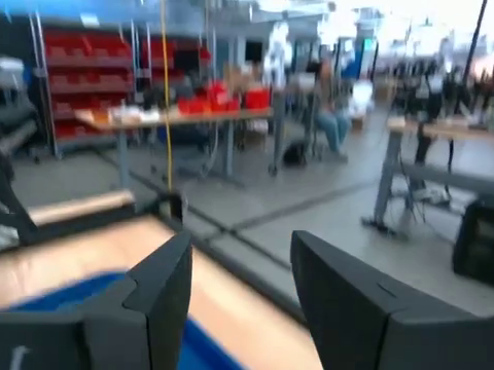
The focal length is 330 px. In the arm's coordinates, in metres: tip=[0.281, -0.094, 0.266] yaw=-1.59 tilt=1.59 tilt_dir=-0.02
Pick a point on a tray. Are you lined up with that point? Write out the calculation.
Tray: at (203, 356)
Where the gripper would land, going straight down: below the image
Gap right in the image: about -0.018 m
Gap up in the image: about 0.212 m
Image right, in the arm's axes = (cos(yaw), sin(yaw)) = (cos(-1.59), sin(-1.59)) = (-0.019, -1.000)
Image up, in the arm's axes = (-sin(yaw), cos(yaw)) = (1.000, -0.019)
Move = gap right * image right + gap up * image up = -0.018 * (-0.019, -1.000) + 0.212 * (1.000, -0.019) = (0.212, 0.014) m
Target = tip + move = (0.281, -0.094) + (0.212, 0.014) = (0.493, -0.080) m
Distance to move = sqrt(0.212^2 + 0.014^2) = 0.212 m
Lined up (within 0.02 m)? 0.212 >= 0.02, so no
